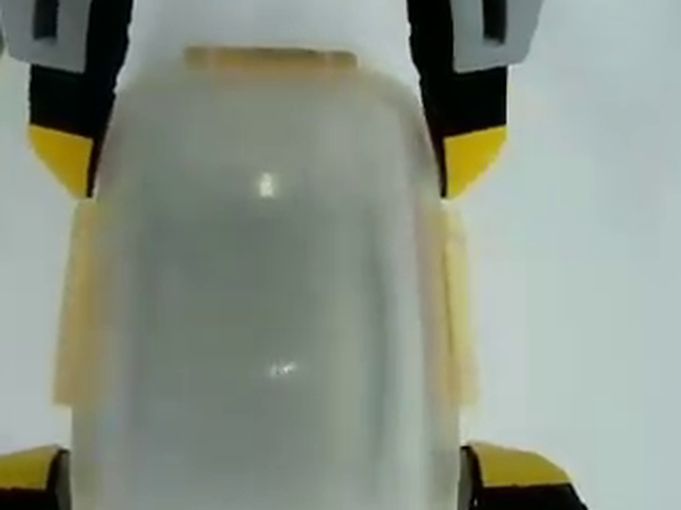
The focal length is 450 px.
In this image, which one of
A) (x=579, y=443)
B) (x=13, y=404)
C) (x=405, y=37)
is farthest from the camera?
(x=405, y=37)

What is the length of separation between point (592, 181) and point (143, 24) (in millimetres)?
293

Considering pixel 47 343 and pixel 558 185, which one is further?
pixel 558 185

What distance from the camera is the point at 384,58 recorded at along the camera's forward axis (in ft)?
0.81

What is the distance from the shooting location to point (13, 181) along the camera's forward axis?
0.18 meters

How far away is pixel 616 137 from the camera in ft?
0.88

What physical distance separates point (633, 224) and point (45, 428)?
34.4 centimetres

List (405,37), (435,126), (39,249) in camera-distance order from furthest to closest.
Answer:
(405,37)
(39,249)
(435,126)

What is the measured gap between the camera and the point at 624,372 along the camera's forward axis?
0.704 feet

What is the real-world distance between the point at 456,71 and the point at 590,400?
19.0 cm

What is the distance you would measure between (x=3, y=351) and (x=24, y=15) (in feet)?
0.52

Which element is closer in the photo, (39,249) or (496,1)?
(496,1)

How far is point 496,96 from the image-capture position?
116 millimetres

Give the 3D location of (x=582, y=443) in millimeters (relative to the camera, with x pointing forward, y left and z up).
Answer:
(198, -131, -98)

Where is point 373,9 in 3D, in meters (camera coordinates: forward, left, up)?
(0.260, -0.027, 0.157)

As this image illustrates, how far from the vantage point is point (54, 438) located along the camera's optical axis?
15.5 cm

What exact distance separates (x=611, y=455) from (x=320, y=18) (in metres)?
0.31

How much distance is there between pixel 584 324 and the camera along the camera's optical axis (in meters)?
0.22

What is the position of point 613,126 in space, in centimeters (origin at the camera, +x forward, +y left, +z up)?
(27.3, -20.2, 8.8)

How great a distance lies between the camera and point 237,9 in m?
0.24

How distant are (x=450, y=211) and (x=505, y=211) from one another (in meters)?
0.03

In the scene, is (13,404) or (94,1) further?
(13,404)

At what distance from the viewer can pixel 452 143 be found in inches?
5.00
